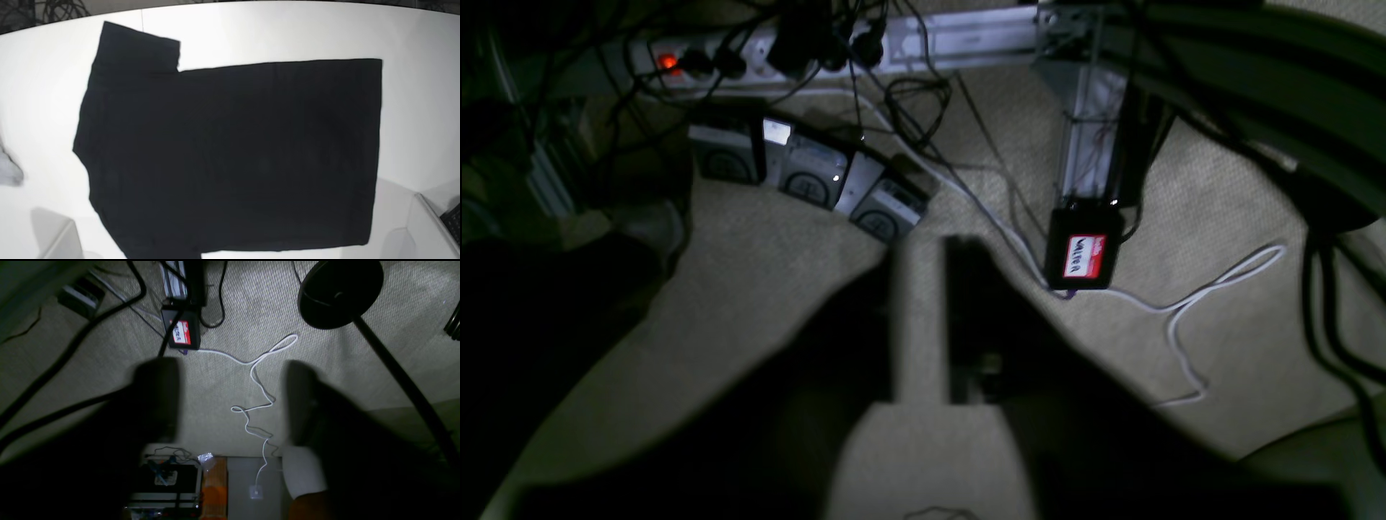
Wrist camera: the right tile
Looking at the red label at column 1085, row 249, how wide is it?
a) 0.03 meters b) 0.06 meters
b)
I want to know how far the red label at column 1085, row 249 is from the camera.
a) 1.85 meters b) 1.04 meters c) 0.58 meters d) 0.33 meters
c)
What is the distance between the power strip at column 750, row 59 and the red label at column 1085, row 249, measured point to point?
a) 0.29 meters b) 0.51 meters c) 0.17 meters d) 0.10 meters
b)
